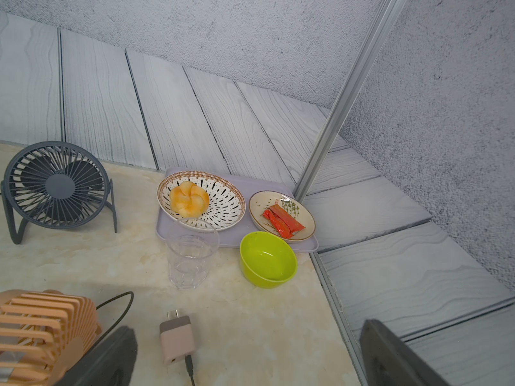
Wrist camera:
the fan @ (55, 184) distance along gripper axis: 0.24 m.
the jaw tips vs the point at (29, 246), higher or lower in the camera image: Lower.
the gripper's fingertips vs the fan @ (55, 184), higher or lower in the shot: Lower.
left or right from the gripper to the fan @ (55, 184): Left.
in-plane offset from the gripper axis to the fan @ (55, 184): Left by 0.28 m, then down by 0.03 m.
